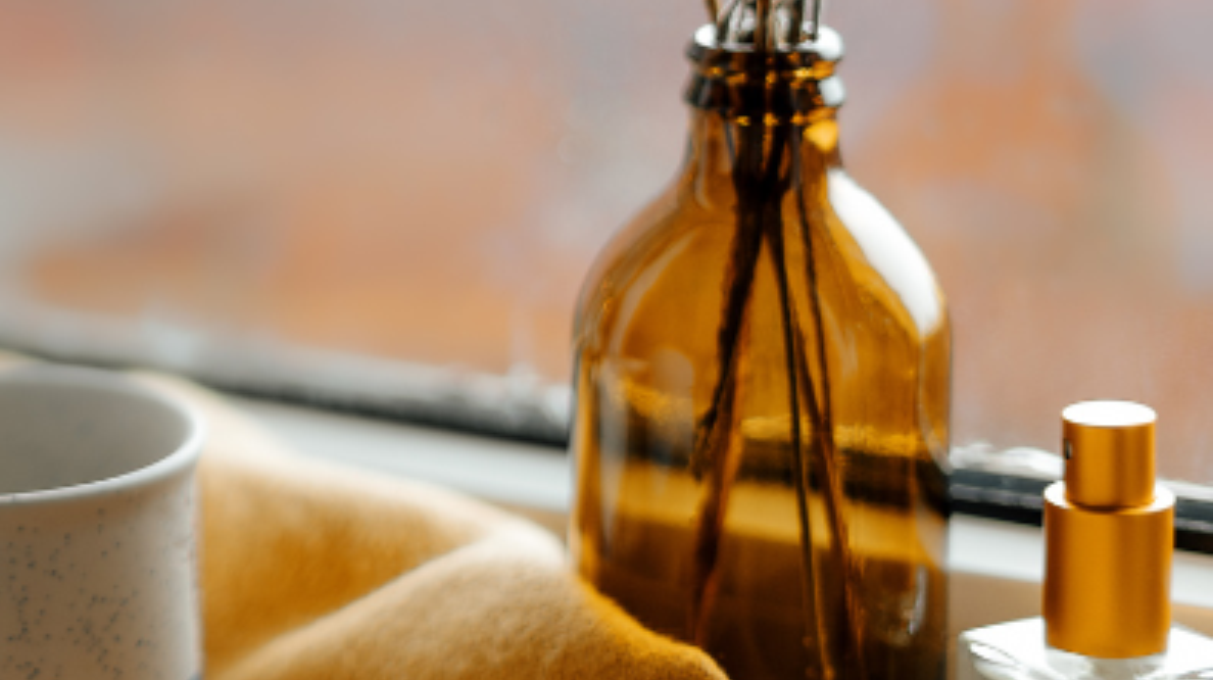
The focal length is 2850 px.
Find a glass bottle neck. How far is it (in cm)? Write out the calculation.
Position in the image: (764, 114)
Edge pixels: (690, 142), (840, 84)
Size in pixels = sqrt((840 - 690)**2 + (142 - 84)**2) = 161 px
Actual size ~ 3.2 cm
Depth = focal length * actual size / size in pixels = 2850 * 3.2 / 161 = 56.6 cm
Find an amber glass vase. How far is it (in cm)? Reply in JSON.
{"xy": [776, 415], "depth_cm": 56.3}
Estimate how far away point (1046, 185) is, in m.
0.665
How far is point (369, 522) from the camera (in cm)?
64.2
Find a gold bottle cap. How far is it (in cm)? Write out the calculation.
Position in the image: (1110, 537)
Edge pixels: (1110, 402), (1110, 653)
Size in pixels = 653 - 402 = 251 px
Actual size ~ 4.8 cm
Depth = focal length * actual size / size in pixels = 2850 * 4.8 / 251 = 54.5 cm
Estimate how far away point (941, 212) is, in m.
0.679
